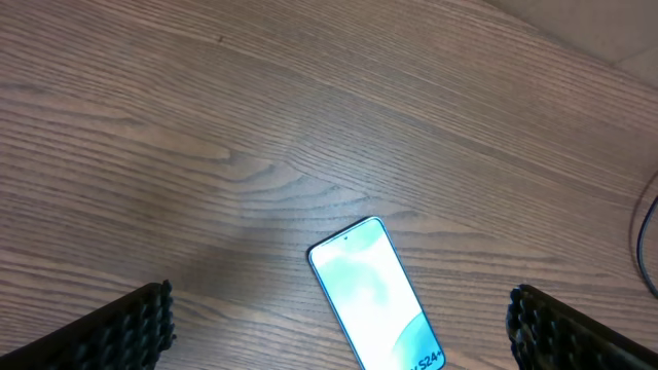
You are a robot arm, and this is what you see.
From the camera, how far is the phone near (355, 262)? Roughly is fine.
About 0.30 metres from the camera.
which way to nudge the arm for the phone, left or right
right
